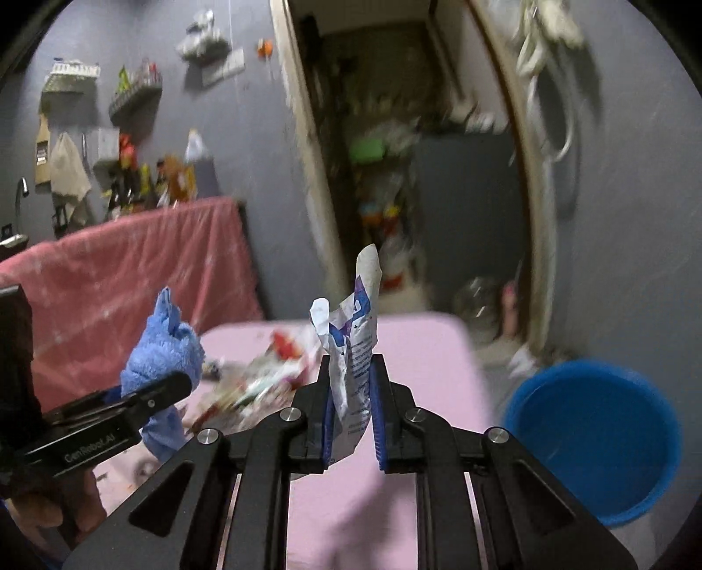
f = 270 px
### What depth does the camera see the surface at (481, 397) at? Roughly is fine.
21 centimetres

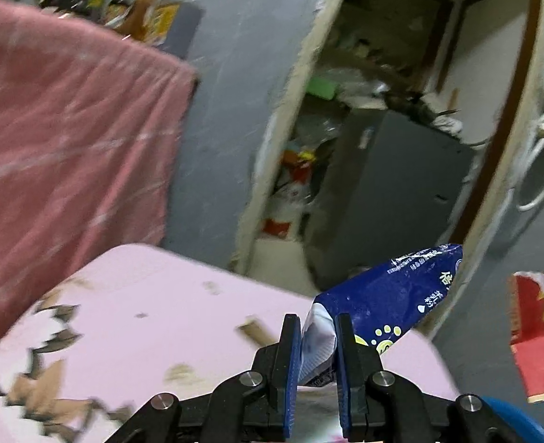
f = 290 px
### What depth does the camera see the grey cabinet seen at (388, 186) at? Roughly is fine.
110 centimetres

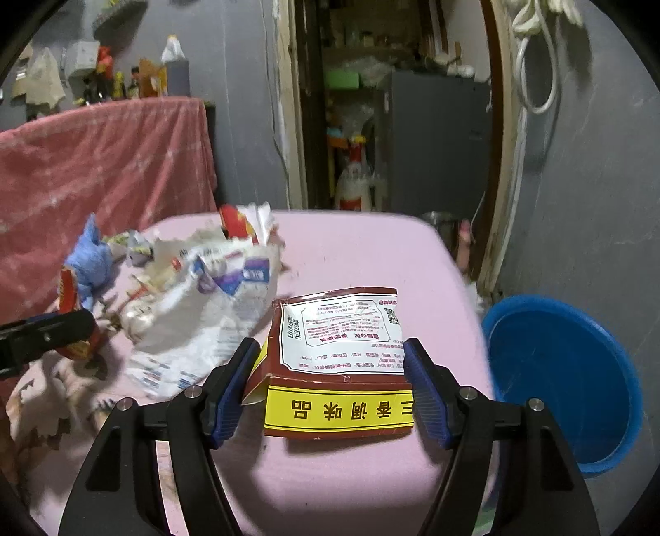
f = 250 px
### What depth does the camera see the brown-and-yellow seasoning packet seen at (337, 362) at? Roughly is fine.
10 centimetres

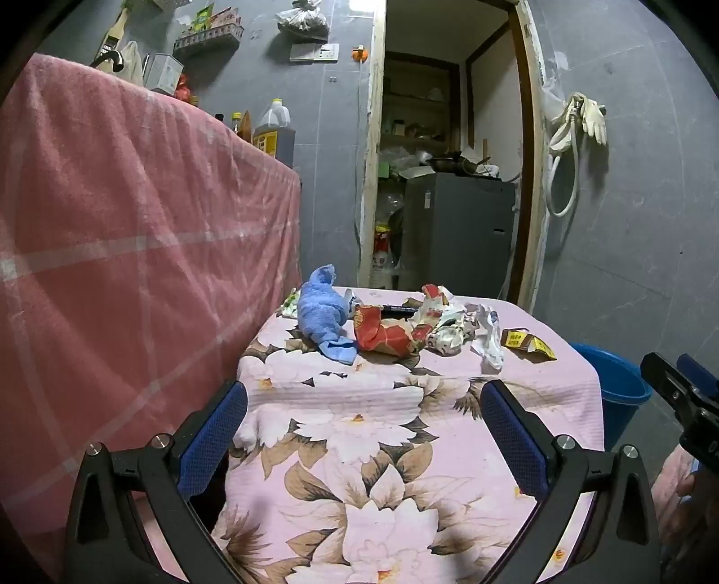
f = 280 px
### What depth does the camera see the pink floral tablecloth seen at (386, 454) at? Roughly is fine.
18 centimetres

